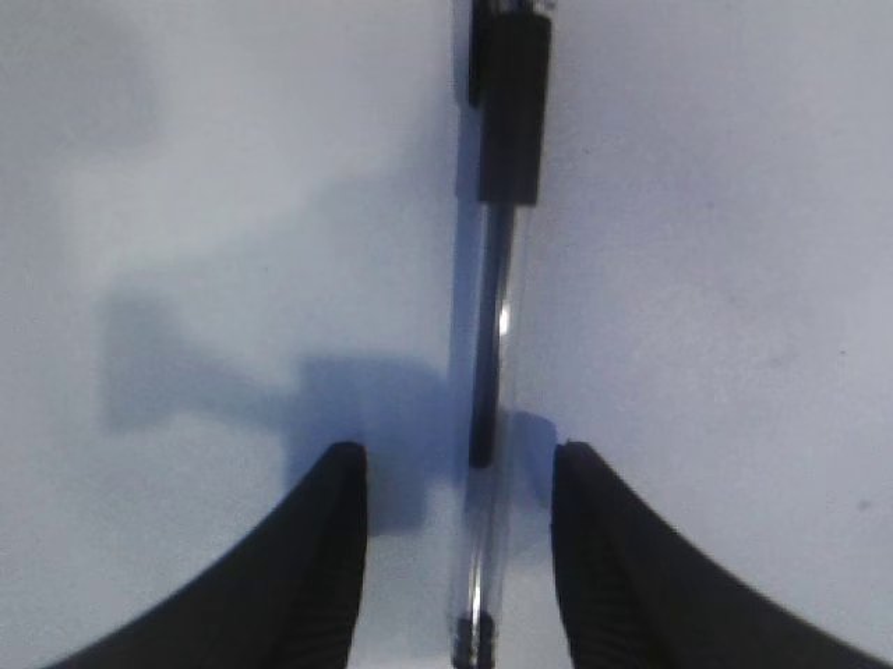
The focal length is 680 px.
For alignment with the pen near (509,28), what lateral step should the arm take? Give it in centimetres. Digits only. Use signs: + is right. +0.8
How far forward of the tool tip is the pen near (509,28), along the tool axis? Give it in centimetres. Digits only. 1.9
